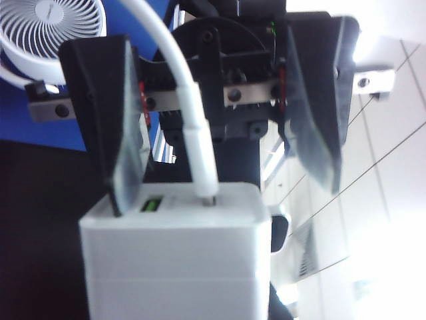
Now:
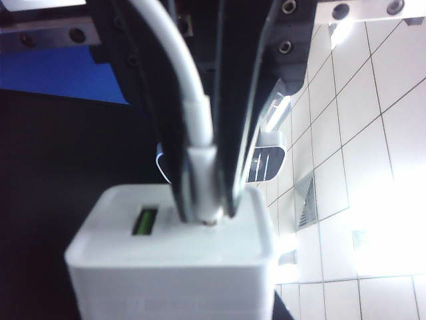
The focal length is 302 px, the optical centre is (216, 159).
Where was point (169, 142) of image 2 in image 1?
moved
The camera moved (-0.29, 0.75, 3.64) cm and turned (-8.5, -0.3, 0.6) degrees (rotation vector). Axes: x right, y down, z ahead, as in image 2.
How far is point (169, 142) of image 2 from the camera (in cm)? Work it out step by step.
In image 1: it moved, so can't triangulate
Depth by eye ≈ 8.5 cm
